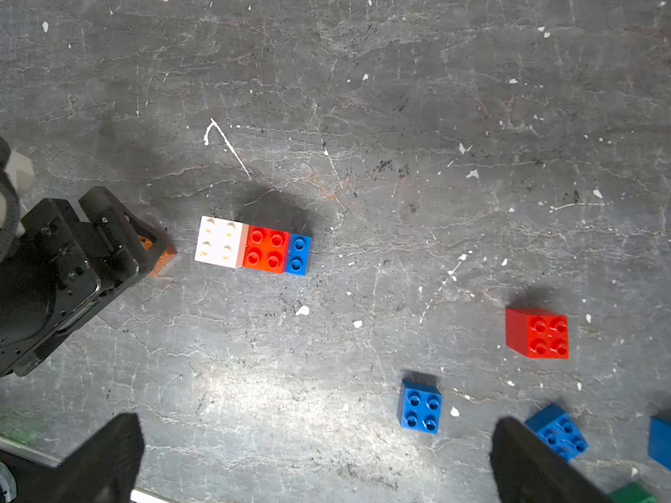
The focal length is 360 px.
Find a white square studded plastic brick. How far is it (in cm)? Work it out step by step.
Location: (220, 234)
Edge pixels: (198, 238), (245, 246)
Apparent span = √((245 − 198)² + (246 − 238)²) = 48 px
Real span ≈ 3.5 cm
Distance = focal length × real span ÷ apparent span = 360 × 3.5 ÷ 48 = 26.2 cm
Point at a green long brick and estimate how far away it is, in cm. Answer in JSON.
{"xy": [633, 499], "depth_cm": 30.0}
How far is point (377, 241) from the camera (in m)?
0.334
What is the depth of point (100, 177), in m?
0.348
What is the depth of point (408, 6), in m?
0.346
